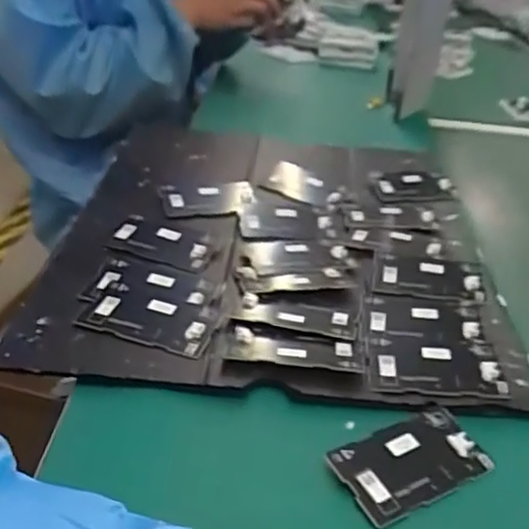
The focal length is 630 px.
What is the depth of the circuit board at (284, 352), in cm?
45.7
